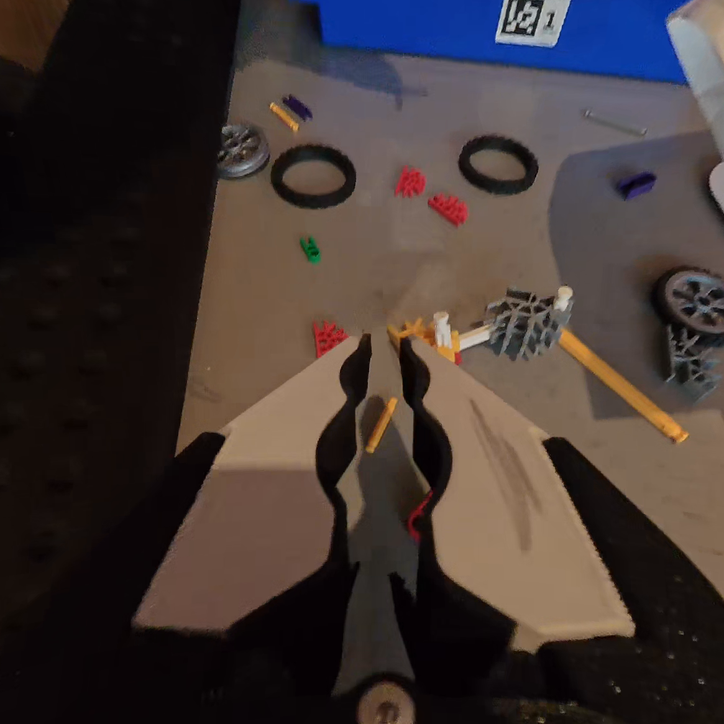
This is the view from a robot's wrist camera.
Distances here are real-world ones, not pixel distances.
Going straight from point [583, 200] to point [442, 666] covers 25 centimetres.
When point [538, 51] and point [426, 299] are compared by distance to the camera, the closer is point [426, 299].
The z-distance from the camera to point [442, 666] is 16 centimetres.
